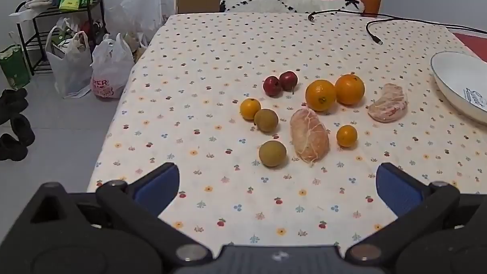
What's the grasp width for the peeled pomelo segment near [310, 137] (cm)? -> 3.9
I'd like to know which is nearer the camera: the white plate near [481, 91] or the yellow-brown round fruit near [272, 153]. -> yellow-brown round fruit
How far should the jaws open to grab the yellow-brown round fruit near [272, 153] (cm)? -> 2.7
